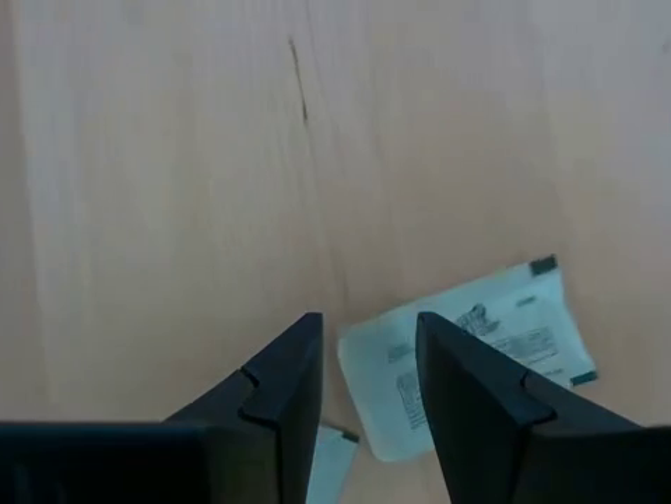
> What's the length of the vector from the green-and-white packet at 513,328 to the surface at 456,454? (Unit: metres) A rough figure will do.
The distance is about 0.05 metres.
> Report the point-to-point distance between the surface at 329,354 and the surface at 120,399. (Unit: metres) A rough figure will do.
0.06 metres
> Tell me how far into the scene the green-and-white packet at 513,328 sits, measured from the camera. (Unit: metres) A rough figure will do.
About 0.12 metres.
